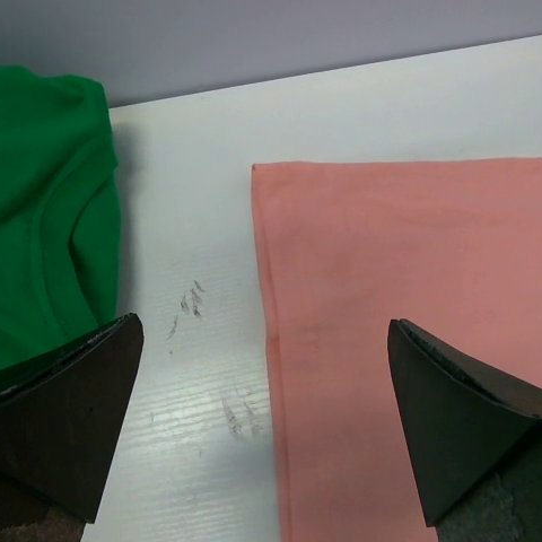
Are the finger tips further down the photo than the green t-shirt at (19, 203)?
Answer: yes
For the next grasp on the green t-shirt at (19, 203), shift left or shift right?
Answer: left
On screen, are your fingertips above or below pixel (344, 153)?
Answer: below
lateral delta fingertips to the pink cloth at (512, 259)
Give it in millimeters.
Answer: 171mm right
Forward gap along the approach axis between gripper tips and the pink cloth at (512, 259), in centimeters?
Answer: 13.1cm
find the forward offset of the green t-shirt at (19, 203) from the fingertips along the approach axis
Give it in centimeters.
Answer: 11.3cm
